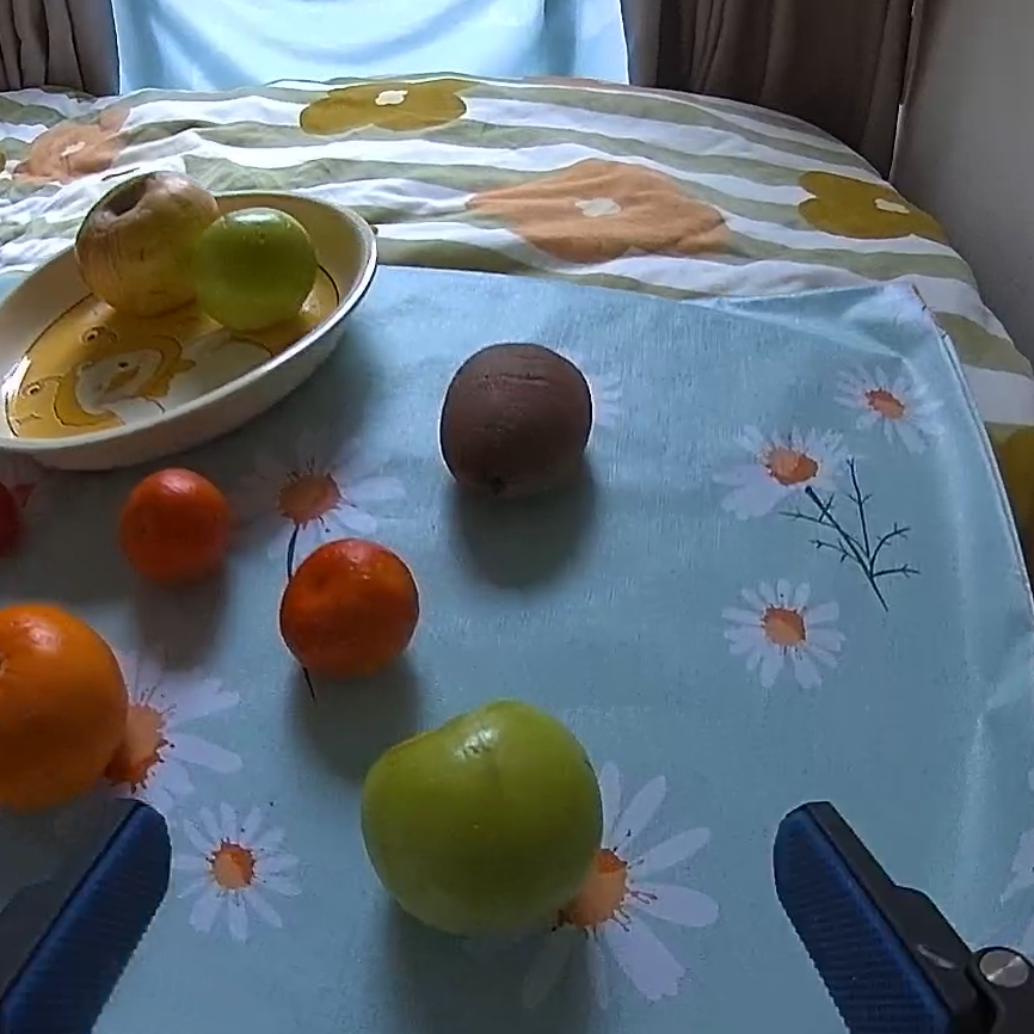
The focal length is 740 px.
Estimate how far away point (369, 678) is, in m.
0.208
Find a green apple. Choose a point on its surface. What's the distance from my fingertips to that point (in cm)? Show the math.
Where the fingertips would meet: pixel (471, 807), depth ≈ 12.9 cm
Green apple: pixel (482, 817), depth ≈ 13.6 cm
Ahead = object depth − fingertip depth = 13.6 − 12.9 = 0.7 cm
Right of the fingertips ≈ 0.2 cm
Down from the fingertips ≈ 0.4 cm
Total distance = √(ahead² + right² + down²) = √(0.7² + 0.2² + 0.4²) = 0.8 cm
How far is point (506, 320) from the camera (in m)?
0.306
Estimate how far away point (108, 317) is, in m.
0.318
